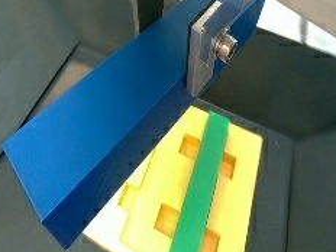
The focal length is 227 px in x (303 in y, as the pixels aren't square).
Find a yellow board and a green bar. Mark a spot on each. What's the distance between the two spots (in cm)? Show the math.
Yellow board: at (246, 209), depth ≈ 34.5 cm
Green bar: at (203, 194), depth ≈ 33.1 cm
Offset across the image ≈ 7.3 cm
Depth offset = 34.5 - 33.1 = 1.4 cm
Distance = sqrt(offset across the image^2 + depth offset^2) = sqrt(7.3^2 + 1.4^2) = 7.4 cm
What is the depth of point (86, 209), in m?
0.123
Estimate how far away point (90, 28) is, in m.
0.543
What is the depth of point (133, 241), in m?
0.336
